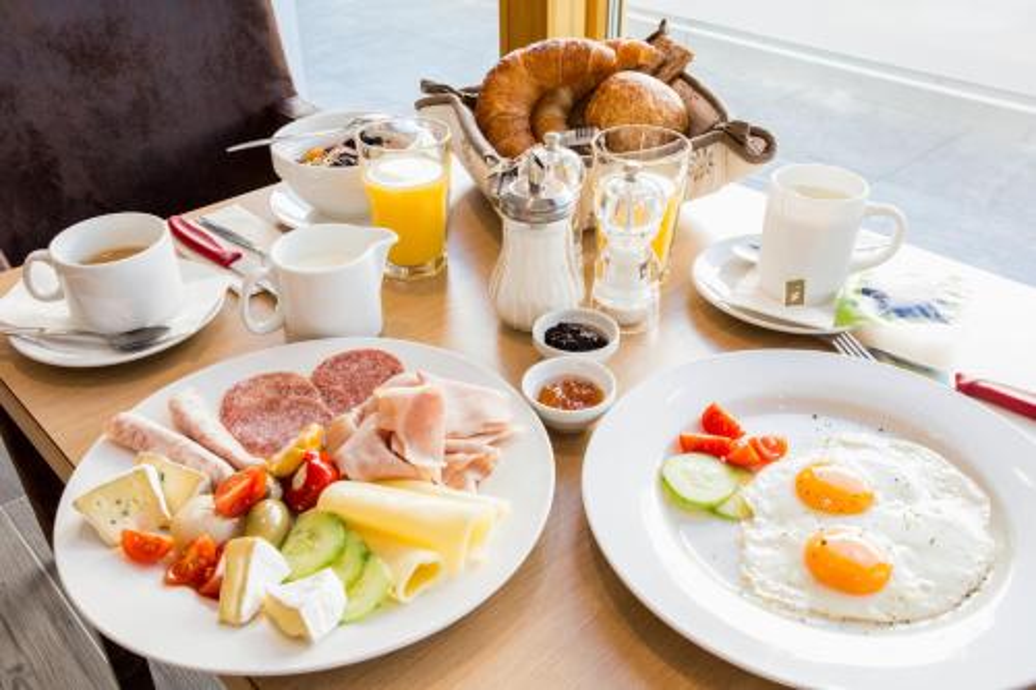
(1) What would you say the width of the fried egg at (867, 531) is (millimetres)? Number only.
Solution: 141
(2) How long is the white plate at (262, 645) please (millimetres)? Number only.
Solution: 263
(3) How long is the bread basket at (705, 137), measured along its longest visible side (millimetres)? Number only.
Solution: 292
(4) What length does the cold cut platter at (303, 508) have (millimetres)? Number only.
Solution: 283
(5) Between the cold cut platter at (303, 508) and the fried egg at (867, 531), what's the distance (millimetres)? Number only.
Solution: 321
